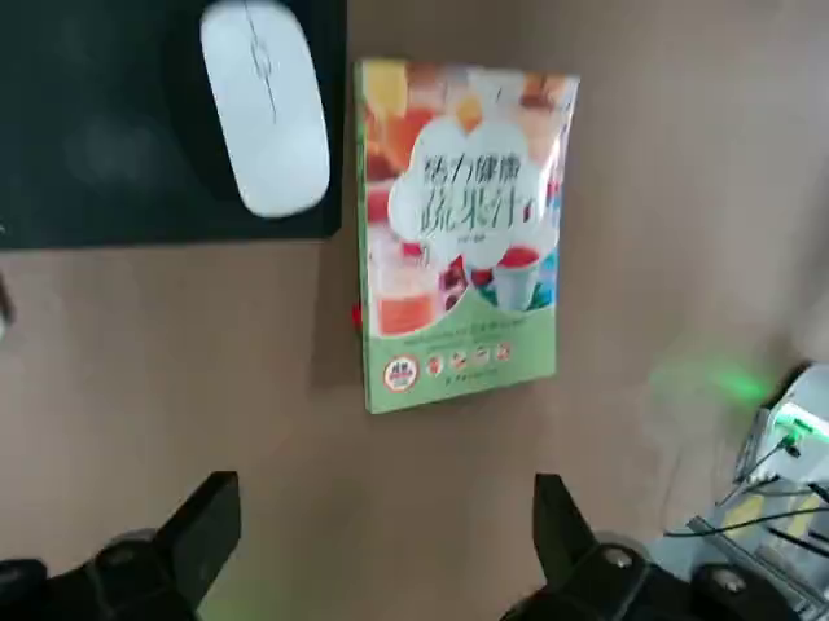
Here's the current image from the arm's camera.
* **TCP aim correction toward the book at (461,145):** 0.04 meters to the right and 0.15 meters up
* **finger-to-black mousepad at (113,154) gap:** 0.23 meters
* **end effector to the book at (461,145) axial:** 0.22 meters
